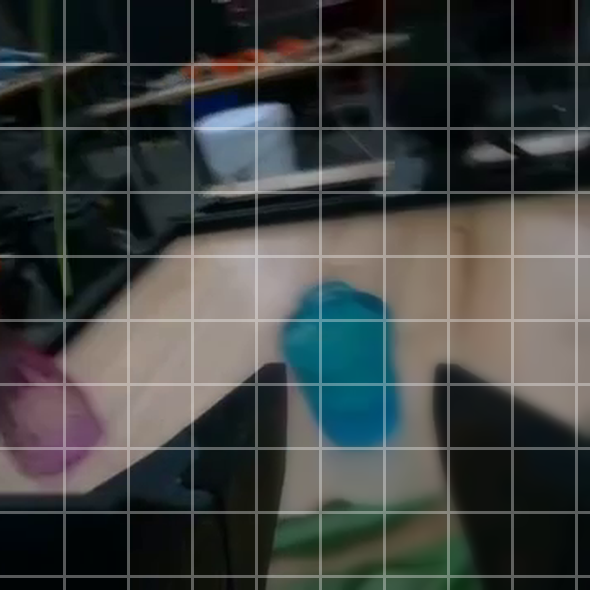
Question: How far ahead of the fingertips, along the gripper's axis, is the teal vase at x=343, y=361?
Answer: 0.174 meters

